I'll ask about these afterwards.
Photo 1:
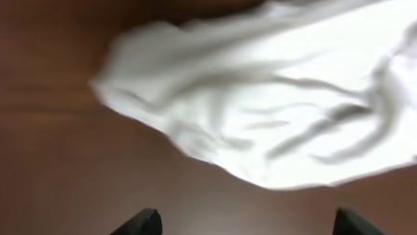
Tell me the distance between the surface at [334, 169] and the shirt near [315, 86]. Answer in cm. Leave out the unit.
8

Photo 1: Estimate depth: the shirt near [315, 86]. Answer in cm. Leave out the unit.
26

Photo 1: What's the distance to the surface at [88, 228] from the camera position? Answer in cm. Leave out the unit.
24

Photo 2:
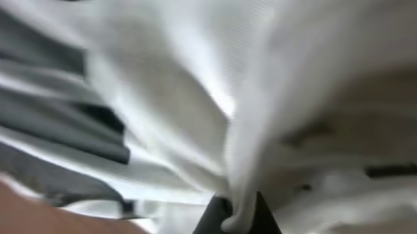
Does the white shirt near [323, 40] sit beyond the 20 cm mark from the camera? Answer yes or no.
no

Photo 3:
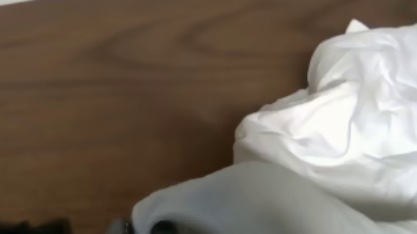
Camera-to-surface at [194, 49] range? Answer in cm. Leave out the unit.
42

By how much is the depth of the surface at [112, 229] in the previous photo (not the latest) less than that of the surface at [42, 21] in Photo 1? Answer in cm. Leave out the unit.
4

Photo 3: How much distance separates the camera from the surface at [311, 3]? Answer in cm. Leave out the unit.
45

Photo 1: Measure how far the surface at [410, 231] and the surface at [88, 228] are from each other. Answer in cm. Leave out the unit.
28

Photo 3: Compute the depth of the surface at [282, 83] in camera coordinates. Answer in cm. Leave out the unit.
39

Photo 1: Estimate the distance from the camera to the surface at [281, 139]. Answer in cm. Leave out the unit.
25

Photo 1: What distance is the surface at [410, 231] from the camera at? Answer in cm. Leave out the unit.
26

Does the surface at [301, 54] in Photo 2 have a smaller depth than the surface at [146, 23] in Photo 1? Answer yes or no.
yes

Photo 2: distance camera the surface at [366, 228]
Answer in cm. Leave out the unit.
11

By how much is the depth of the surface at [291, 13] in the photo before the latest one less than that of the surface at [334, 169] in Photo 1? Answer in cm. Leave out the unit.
17

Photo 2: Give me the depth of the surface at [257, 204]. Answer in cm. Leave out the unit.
8

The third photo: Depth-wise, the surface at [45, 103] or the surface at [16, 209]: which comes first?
surface at [16, 209]

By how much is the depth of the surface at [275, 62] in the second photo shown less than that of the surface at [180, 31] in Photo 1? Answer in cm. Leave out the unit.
16

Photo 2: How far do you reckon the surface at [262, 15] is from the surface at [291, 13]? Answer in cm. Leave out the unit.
1

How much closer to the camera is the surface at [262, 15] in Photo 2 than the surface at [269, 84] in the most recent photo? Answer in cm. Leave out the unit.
30

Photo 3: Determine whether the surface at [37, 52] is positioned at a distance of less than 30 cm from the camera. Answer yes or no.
no

